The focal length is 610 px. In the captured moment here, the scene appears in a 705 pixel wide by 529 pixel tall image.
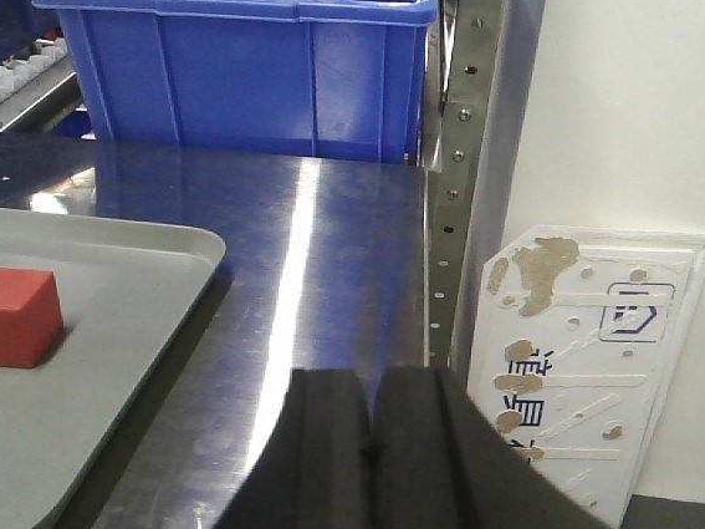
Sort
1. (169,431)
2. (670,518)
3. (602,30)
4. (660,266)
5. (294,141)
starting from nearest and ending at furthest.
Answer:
(169,431)
(294,141)
(602,30)
(660,266)
(670,518)

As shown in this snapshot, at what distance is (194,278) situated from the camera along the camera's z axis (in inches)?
14.62

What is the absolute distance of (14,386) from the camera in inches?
11.21

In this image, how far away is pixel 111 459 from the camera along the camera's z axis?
0.889 ft

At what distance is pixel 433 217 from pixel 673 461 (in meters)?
0.70

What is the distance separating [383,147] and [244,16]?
174 mm

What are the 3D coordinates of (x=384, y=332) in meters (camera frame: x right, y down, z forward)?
(0.019, 0.039, 0.351)

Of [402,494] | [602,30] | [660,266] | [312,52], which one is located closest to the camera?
[402,494]

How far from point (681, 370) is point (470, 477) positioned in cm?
104.3

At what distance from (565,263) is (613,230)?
0.259ft

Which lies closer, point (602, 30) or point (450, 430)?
point (450, 430)

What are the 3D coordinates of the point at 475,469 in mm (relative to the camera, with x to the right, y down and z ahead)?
(16, 27, 80)

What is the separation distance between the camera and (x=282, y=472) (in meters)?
0.09

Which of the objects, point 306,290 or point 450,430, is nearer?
point 450,430

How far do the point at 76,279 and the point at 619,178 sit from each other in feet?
2.29

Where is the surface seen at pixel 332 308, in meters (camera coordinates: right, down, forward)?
(-0.012, 0.026, 0.369)

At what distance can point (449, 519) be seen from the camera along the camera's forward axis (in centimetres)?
7.6

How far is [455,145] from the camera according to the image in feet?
2.32

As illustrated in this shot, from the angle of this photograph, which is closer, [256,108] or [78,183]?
[78,183]

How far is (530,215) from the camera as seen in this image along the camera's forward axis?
841 mm

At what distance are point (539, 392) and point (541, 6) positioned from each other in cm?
57.5

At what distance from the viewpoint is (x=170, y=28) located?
1.731ft

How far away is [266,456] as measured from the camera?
89 mm
